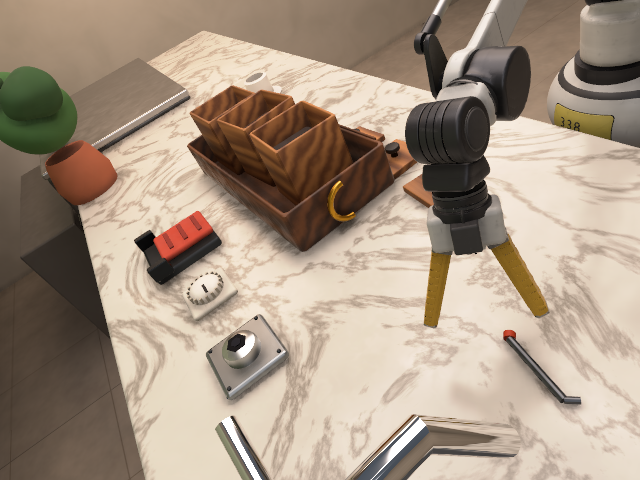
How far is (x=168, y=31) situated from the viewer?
10.432ft

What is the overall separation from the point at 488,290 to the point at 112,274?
3.117 feet

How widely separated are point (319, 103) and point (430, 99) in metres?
0.400

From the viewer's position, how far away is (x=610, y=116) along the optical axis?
1.013m

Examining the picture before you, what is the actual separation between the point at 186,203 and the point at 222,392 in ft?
2.311

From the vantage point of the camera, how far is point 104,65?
10.101ft

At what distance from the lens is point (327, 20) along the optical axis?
3.707m

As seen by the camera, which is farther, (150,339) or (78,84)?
(78,84)

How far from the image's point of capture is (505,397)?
0.631 metres

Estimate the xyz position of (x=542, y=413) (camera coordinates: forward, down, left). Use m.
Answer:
(0.599, 0.225, -0.288)

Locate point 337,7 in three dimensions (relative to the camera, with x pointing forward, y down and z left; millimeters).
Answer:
(3701, -1861, -140)

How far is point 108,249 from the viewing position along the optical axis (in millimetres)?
1335

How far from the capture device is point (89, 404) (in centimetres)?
220.8

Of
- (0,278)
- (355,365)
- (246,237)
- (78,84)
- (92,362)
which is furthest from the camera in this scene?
(0,278)

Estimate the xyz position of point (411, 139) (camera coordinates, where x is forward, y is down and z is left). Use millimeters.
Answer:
(521, -113, -103)

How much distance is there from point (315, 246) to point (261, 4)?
299.6cm

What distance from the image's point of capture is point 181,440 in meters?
0.771

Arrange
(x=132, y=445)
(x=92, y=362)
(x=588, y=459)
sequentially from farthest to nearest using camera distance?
(x=92, y=362), (x=132, y=445), (x=588, y=459)

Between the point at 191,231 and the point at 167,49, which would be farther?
the point at 167,49

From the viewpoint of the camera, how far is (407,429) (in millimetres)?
288

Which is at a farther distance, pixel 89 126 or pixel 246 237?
pixel 89 126

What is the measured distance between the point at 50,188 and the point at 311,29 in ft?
7.535

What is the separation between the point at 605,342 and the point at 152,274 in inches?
35.20
